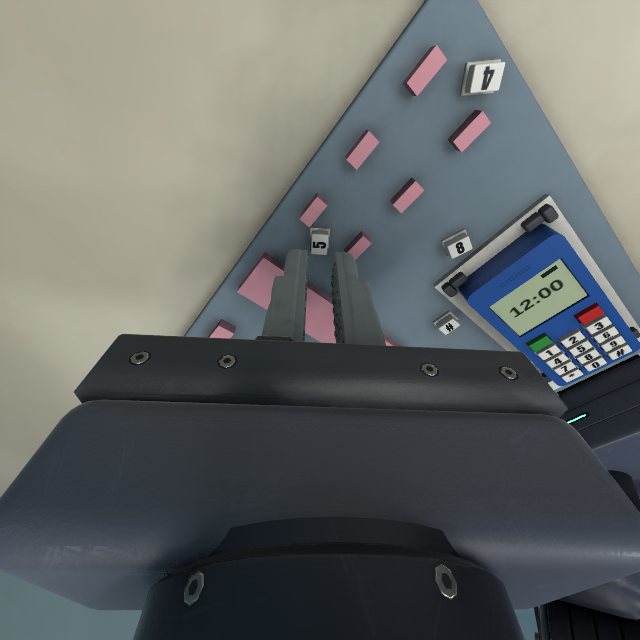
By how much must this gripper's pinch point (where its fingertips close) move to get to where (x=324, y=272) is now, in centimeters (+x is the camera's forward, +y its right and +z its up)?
(3.0, 0.3, 0.2)

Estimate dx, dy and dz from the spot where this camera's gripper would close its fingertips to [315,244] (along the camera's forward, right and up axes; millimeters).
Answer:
(8, -3, 15)

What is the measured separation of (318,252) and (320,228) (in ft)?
0.045

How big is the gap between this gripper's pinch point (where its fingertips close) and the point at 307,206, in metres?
0.034

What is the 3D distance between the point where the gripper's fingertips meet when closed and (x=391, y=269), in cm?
5.5

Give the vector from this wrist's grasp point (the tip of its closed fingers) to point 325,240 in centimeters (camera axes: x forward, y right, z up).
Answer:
(0.7, 0.3, 1.7)

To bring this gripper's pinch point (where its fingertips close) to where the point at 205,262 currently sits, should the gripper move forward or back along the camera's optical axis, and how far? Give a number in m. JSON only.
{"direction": "forward", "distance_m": 0.034}

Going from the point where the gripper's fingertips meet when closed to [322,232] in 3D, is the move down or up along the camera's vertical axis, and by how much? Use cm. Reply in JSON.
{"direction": "up", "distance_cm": 2.1}

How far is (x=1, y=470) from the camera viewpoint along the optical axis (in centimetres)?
37.6

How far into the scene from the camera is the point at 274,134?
15.0 cm

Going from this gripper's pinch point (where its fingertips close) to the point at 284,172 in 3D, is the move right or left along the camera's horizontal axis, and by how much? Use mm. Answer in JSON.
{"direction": "left", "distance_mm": 19}

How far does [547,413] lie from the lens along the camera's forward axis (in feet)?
0.224

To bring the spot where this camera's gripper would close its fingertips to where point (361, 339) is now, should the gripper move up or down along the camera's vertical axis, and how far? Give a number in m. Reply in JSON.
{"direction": "down", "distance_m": 0.036}

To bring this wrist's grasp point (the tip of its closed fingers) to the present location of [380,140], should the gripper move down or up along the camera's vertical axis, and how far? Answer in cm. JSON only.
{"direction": "up", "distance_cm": 6.0}

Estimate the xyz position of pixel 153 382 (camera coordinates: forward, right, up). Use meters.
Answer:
(0.065, -0.037, -0.014)

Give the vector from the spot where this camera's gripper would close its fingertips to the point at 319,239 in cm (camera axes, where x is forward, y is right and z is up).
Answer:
(0.7, 0.0, 1.7)

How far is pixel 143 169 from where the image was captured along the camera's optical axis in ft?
0.523

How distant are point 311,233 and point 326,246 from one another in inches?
0.47

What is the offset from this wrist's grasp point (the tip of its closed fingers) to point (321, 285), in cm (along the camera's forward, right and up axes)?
(3.7, 0.1, -0.6)
